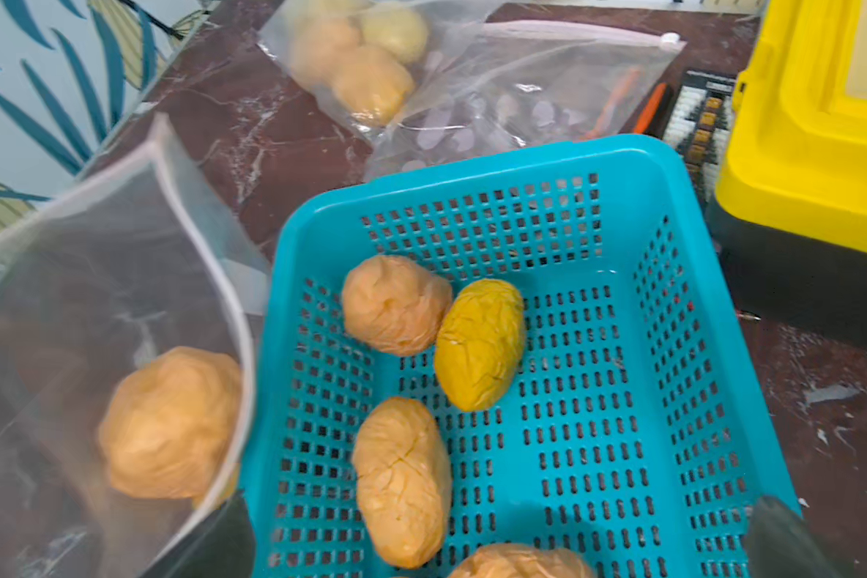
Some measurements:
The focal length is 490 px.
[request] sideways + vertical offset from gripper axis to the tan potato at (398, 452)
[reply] Left 6.0 cm, down 15.0 cm.
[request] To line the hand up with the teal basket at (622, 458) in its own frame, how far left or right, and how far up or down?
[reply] Right 8.3 cm, down 18.0 cm.
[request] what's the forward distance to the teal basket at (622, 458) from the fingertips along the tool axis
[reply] About 17.2 cm.
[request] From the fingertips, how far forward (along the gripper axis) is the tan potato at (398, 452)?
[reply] About 14.8 cm.
